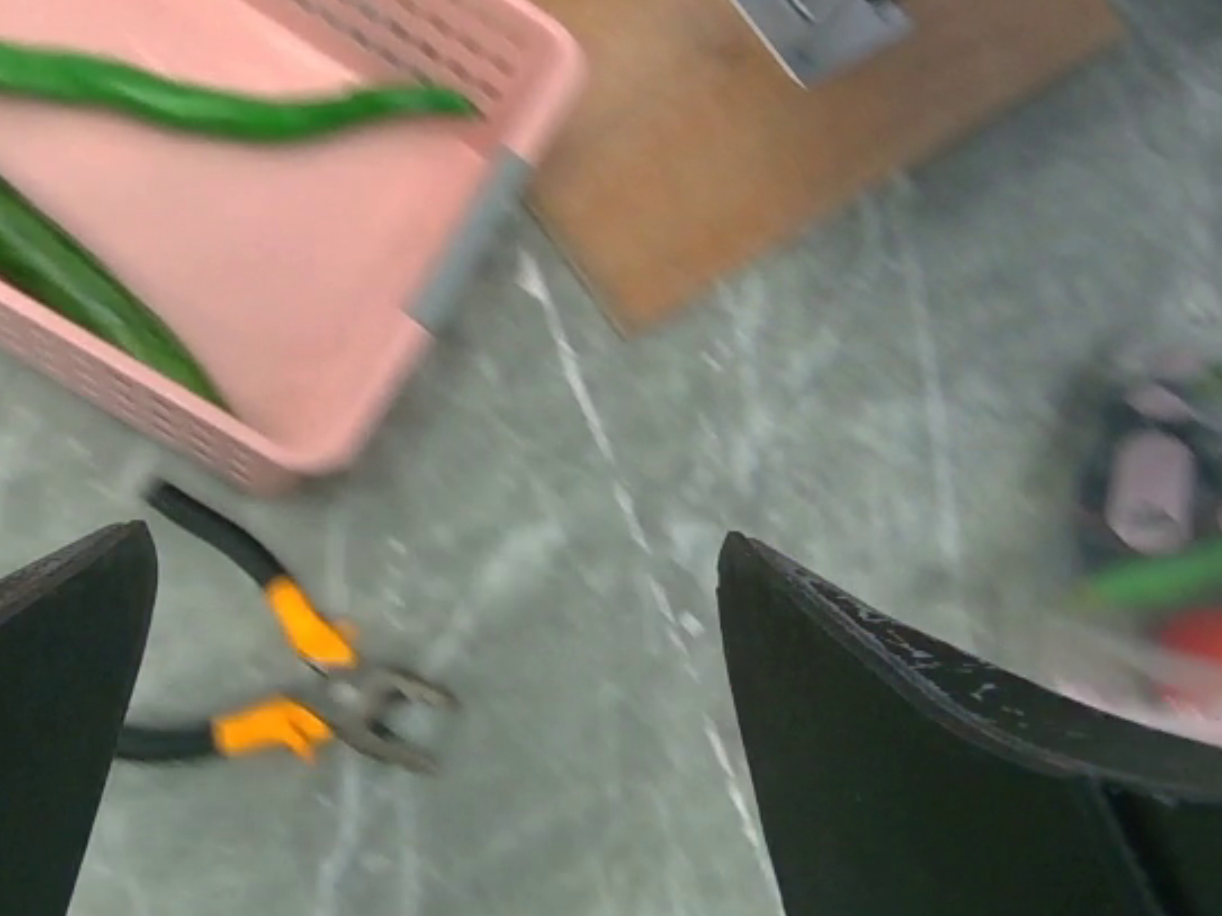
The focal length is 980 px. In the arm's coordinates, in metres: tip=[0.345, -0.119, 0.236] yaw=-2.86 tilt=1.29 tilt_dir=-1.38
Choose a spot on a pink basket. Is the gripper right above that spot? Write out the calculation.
Pink basket: pixel (300, 250)
Spot straight below the gripper: (275, 705)
Gap right in the picture ≈ -0.006 m (as if seen from straight overhead; perspective puts the point's pixel right of the landing spot)
Gap up in the picture ≈ 0.182 m
Picture right, in the arm's axes = (cos(yaw), sin(yaw)) = (cos(-2.86), sin(-2.86)) = (-0.961, -0.278)
Picture up, in the arm's axes = (-sin(yaw), cos(yaw)) = (0.278, -0.961)
Move = gap right × picture right + gap up × picture up = -0.006 × (-0.961, -0.278) + 0.182 × (0.278, -0.961) = (0.056, -0.173) m
Target = tip + move = (0.345, -0.119) + (0.056, -0.173) = (0.401, -0.292) m
Length of the move = √(0.056² + (-0.173)²) = 0.182 m
Lined up (within 0.02 m)? 0.182 ≥ 0.02, so no
